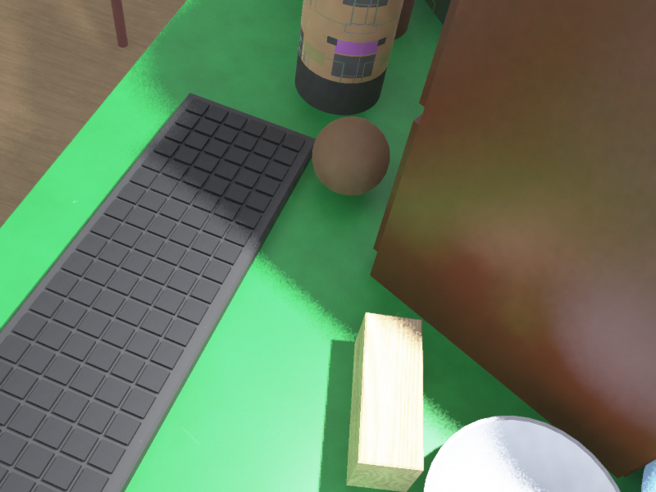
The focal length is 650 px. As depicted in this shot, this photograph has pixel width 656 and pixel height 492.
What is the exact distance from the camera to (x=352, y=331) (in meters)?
0.498

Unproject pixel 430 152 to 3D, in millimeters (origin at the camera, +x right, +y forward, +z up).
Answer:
(63, 400, 58)

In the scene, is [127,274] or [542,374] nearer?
[542,374]

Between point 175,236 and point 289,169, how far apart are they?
0.118 m

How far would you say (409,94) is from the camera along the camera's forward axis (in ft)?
2.178

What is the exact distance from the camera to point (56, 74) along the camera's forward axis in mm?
1749

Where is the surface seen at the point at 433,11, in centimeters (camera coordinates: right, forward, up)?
(12.1, 75.0, 27.0)

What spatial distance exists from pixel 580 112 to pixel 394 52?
415 millimetres

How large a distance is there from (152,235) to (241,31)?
28.9 centimetres

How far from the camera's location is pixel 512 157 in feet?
1.173

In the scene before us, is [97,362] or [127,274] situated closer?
[97,362]

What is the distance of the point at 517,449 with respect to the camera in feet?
1.456

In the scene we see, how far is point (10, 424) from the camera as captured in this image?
0.410m

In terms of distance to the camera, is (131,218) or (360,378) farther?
(131,218)

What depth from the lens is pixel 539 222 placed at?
37.1 cm

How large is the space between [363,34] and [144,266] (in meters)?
0.268

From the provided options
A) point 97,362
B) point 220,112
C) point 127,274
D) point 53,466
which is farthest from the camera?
point 220,112

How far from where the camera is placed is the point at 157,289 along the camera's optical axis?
47.8cm

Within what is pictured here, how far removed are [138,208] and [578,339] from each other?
0.338 metres

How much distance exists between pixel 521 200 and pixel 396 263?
5.55 inches

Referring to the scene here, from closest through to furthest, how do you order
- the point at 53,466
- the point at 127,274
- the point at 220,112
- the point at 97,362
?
1. the point at 53,466
2. the point at 97,362
3. the point at 127,274
4. the point at 220,112

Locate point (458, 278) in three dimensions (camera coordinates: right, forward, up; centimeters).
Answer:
(9.1, 45.2, -2.2)

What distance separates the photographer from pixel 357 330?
1.637 ft
